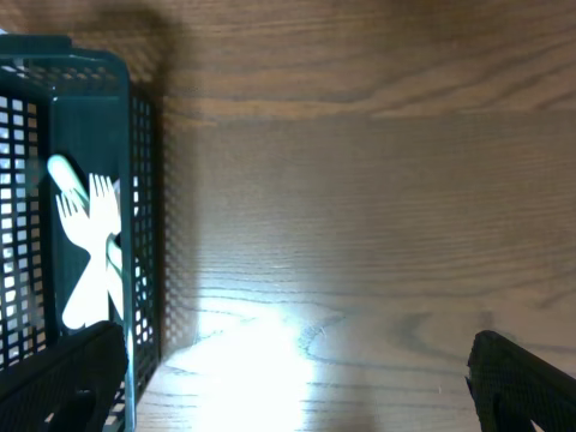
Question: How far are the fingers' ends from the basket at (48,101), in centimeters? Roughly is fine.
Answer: I estimate 37 cm.

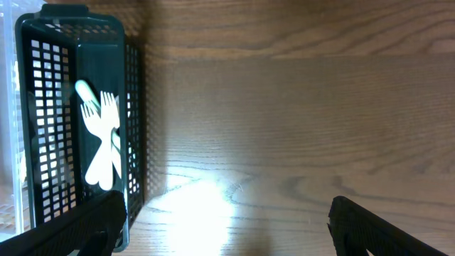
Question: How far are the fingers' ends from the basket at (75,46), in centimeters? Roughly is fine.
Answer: I estimate 37 cm.

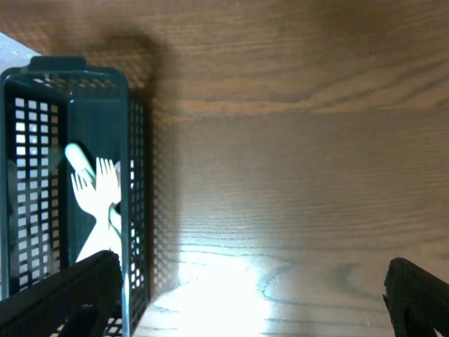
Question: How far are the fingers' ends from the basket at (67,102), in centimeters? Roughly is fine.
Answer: I estimate 37 cm.

